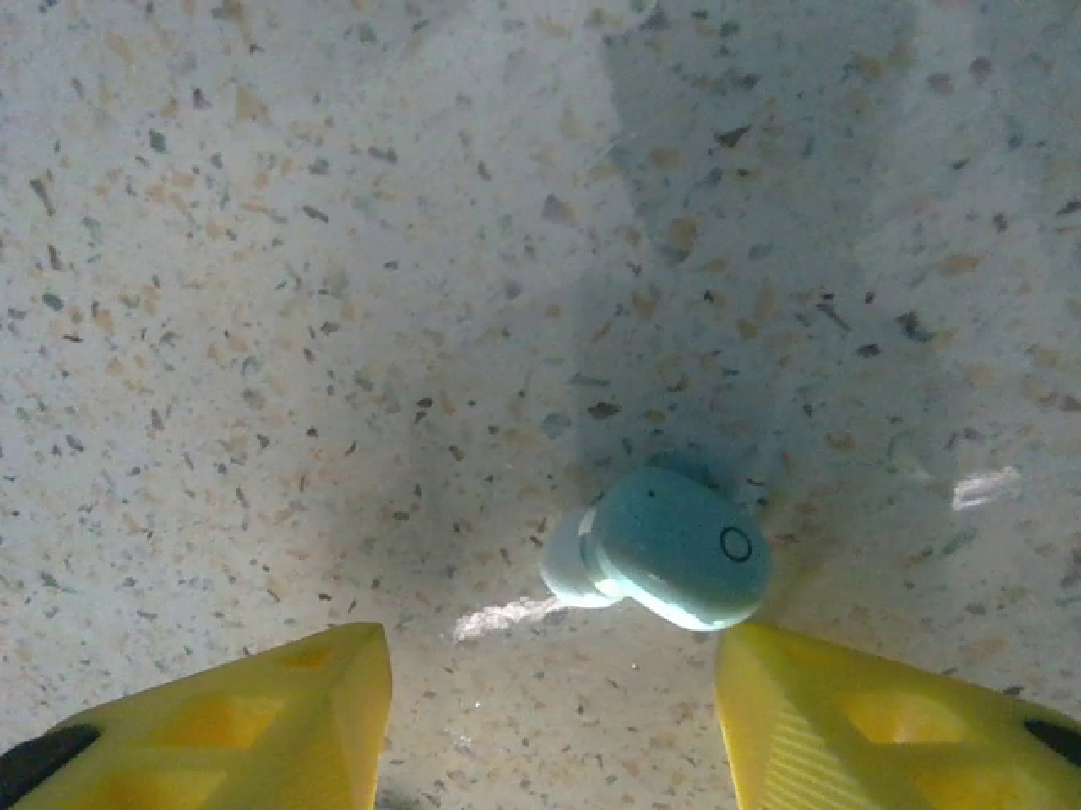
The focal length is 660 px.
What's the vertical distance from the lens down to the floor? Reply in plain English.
The camera is at 7.4 cm.
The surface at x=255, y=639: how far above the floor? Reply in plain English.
Its height is 0.0 cm.
